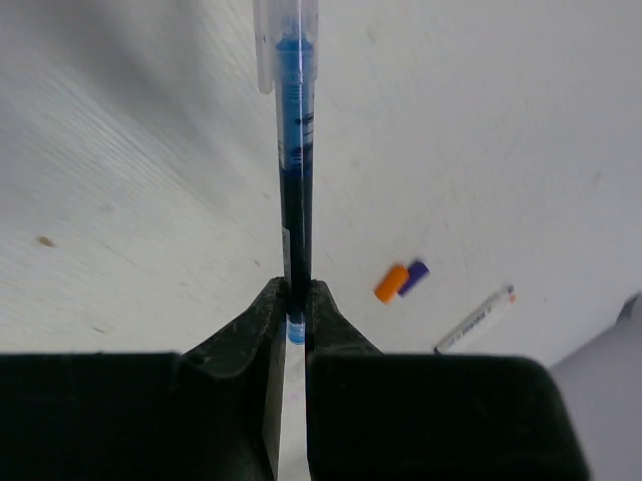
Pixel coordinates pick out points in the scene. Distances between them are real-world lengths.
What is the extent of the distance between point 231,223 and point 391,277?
142mm

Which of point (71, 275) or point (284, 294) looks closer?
point (284, 294)

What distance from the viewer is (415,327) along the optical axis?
0.373 meters

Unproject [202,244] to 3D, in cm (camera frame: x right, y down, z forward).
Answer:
(-5.8, 0.0, 20.4)

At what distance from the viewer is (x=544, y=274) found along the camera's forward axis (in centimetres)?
42.0

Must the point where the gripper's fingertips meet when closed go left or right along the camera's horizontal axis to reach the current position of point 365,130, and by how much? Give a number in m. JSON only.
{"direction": "right", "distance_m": 0.032}

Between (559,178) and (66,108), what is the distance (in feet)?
1.067

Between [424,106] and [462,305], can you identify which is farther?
[462,305]

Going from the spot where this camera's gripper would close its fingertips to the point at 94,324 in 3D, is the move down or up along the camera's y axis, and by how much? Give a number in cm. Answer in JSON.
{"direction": "down", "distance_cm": 2.6}

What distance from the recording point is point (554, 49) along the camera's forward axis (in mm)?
213

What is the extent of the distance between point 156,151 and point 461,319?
348 mm

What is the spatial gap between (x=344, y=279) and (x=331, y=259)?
27 millimetres

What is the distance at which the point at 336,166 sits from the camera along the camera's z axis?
0.206 metres

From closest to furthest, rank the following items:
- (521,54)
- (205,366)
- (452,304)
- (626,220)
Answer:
(205,366) → (521,54) → (452,304) → (626,220)

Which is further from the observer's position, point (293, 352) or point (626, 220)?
point (626, 220)

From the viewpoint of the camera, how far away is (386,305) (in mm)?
324

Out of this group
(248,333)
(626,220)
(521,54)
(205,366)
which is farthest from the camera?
(626,220)

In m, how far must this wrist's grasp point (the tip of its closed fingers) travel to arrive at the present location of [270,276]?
0.095

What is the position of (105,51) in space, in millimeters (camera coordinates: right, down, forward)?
(-71, -66, 132)

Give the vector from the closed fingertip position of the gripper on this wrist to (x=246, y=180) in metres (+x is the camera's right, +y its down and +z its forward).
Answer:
(-0.027, -0.047, 0.040)

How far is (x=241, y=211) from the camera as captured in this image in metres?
0.201

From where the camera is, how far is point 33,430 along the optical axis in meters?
0.031

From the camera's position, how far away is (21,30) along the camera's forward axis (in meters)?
0.120

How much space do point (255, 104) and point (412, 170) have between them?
10.7cm

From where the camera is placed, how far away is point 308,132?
9.5 centimetres

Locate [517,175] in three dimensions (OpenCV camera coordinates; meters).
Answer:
(0.145, -0.049, 0.278)
